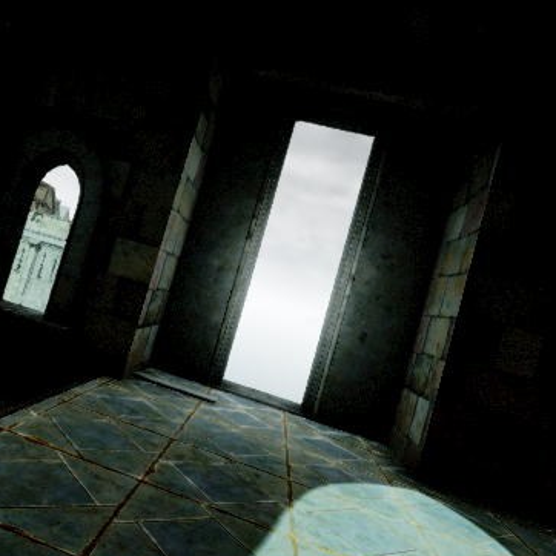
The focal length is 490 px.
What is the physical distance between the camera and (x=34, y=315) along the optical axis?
17.0 ft

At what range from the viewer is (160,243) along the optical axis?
520 centimetres

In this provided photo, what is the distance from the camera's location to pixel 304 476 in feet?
13.4

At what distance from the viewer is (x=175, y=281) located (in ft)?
21.1

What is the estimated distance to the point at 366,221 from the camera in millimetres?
6473

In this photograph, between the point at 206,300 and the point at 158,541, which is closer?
the point at 158,541

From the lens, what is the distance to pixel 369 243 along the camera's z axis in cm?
648

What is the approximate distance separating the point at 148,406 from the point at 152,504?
1.92m

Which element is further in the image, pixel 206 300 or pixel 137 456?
pixel 206 300

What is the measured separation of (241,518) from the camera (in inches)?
116

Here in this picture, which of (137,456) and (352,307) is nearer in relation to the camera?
(137,456)

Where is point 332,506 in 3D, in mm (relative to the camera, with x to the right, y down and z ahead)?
(342, 1599, 3666)

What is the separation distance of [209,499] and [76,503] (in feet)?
2.89

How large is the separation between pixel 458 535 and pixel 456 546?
0.83 feet

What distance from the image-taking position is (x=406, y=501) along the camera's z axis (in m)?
4.37

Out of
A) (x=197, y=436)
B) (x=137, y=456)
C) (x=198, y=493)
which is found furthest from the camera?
(x=197, y=436)

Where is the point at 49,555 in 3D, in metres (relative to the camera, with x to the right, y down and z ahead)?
(-0.95, 1.14, 1.95)

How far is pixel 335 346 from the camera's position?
21.0 feet

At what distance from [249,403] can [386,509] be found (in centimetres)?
246

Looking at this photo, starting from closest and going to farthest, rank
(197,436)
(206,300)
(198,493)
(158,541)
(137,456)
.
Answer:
1. (158,541)
2. (198,493)
3. (137,456)
4. (197,436)
5. (206,300)

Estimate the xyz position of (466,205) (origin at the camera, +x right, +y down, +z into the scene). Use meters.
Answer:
(2.02, -0.83, 5.88)

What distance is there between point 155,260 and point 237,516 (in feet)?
9.71

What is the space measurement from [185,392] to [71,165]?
2.92 m
